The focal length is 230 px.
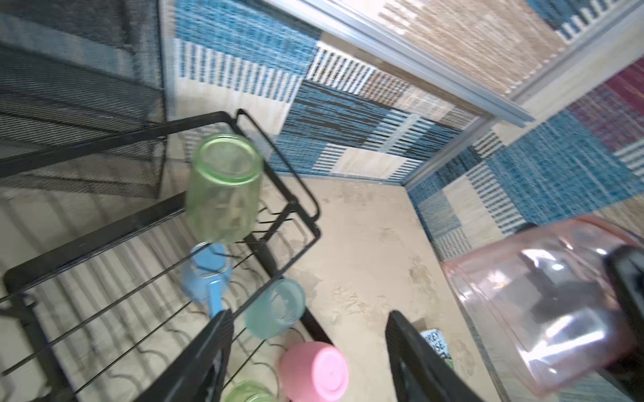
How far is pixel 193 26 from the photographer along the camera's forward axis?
0.327 m

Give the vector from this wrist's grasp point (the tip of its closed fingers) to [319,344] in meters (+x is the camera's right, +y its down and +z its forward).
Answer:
(0.013, 0.158, 0.240)

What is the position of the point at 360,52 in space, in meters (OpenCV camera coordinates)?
(0.089, -0.244, 0.412)

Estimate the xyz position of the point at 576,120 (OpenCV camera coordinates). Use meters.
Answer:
(0.593, -0.157, 0.503)

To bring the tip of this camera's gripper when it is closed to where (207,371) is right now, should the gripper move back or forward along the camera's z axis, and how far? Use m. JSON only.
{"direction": "back", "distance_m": 0.022}

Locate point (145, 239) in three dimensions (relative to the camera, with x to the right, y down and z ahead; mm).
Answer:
(-284, 72, 386)

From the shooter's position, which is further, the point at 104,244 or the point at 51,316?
the point at 104,244

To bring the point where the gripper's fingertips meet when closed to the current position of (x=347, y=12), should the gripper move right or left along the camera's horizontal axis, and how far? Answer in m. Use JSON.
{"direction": "right", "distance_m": 0.046}

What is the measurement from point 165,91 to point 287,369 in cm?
47.9

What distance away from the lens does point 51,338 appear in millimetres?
286

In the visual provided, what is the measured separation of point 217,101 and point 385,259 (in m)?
0.545

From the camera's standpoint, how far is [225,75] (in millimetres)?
395

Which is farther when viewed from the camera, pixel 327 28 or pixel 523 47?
pixel 523 47

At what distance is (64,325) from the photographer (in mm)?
297

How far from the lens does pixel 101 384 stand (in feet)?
0.936

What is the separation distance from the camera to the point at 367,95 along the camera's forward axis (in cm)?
50.0

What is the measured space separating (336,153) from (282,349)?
1.496ft

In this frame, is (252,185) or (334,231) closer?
(252,185)

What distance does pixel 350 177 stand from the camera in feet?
2.477

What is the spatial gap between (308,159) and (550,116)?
1.958ft

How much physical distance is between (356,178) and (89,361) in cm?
68.8

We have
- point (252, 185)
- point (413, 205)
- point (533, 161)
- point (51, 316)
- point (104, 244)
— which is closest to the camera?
point (252, 185)

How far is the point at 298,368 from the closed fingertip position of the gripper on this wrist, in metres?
0.299

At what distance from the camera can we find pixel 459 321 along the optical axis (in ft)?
2.071

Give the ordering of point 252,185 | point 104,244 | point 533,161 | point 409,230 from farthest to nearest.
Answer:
point 409,230, point 533,161, point 104,244, point 252,185

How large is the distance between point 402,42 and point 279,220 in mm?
305

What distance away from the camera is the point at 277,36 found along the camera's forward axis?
0.360 m
